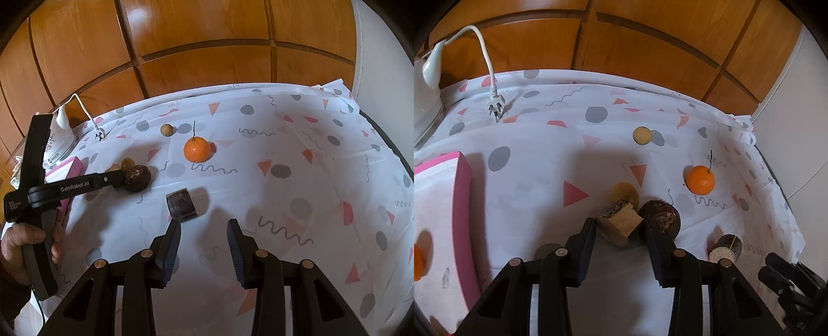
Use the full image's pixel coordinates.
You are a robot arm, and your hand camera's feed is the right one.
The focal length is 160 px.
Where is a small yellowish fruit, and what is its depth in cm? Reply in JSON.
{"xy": [624, 191], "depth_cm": 14.0}
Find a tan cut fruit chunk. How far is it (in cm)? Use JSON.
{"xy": [620, 223], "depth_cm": 11.0}
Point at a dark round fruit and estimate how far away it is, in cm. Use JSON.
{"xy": [663, 216], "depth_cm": 13.5}
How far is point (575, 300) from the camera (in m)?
0.09
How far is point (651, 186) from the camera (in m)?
0.18
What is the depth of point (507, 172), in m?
0.13
